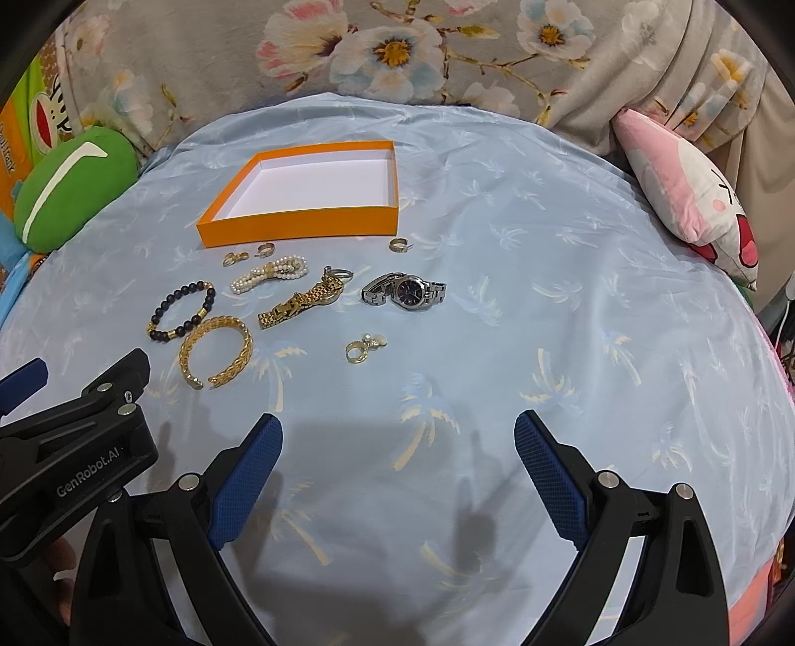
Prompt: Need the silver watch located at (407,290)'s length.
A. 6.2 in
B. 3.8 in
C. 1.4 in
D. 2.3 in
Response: D. 2.3 in

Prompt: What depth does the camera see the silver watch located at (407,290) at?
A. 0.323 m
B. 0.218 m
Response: B. 0.218 m

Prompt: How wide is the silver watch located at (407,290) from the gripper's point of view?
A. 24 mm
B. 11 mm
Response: A. 24 mm

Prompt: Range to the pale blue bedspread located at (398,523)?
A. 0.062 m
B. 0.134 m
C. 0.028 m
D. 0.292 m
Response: B. 0.134 m

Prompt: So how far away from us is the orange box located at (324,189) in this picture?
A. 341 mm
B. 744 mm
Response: A. 341 mm

